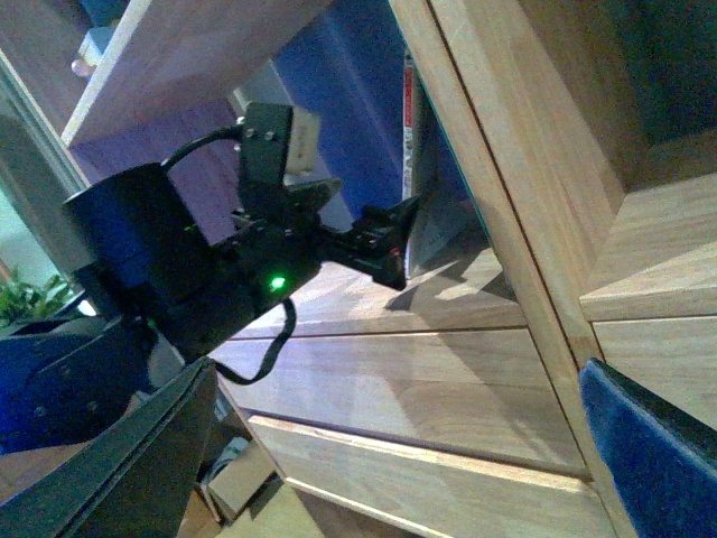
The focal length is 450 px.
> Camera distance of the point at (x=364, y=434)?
54.0 cm.
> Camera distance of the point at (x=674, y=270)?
24.6 cm.
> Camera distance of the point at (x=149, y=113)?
61.6 cm.
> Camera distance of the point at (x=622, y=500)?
8.8 cm.
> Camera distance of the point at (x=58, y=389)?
22.1 cm.
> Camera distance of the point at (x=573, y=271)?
26.9 cm.
